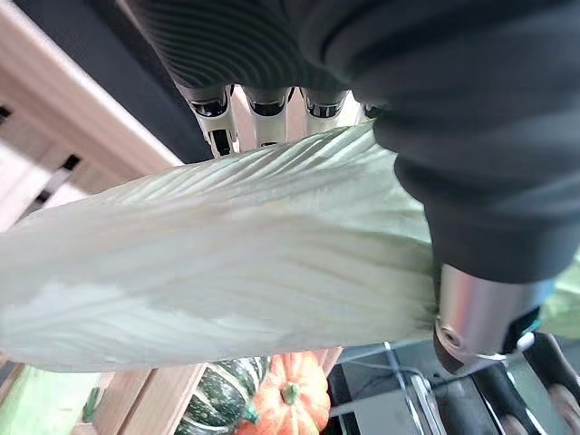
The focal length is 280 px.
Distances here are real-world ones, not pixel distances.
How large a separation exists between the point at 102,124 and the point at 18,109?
7.7 cm

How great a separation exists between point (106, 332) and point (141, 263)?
0.03 meters

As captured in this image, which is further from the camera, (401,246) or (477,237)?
(401,246)

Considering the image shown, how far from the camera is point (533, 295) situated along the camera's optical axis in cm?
6.4

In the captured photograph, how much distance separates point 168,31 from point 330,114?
0.08 metres

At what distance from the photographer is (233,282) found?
0.09 metres

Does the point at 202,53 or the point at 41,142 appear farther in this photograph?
the point at 41,142

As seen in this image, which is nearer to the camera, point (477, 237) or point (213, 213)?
point (477, 237)

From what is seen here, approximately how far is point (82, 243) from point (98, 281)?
1.4 centimetres

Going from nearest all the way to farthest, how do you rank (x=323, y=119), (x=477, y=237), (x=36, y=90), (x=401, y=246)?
(x=477, y=237) → (x=401, y=246) → (x=323, y=119) → (x=36, y=90)

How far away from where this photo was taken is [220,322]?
0.10 m

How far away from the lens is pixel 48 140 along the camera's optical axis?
13.08 inches

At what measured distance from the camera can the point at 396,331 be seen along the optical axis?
0.299 feet

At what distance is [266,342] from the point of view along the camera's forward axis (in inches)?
3.88

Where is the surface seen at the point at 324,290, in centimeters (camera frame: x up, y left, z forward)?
(-1.7, -0.8, 8.7)

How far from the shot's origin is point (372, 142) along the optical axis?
81 mm

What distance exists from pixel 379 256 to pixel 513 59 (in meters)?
0.05

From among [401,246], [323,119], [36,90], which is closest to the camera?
[401,246]

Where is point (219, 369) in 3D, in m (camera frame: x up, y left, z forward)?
(-0.201, 0.117, 0.429)

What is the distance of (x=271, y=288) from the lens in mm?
89

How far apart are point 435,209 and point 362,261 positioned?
0.089 feet

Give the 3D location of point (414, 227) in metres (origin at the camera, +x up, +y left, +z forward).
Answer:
(0.002, -0.032, 0.078)

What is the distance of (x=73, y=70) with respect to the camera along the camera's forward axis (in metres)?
0.28
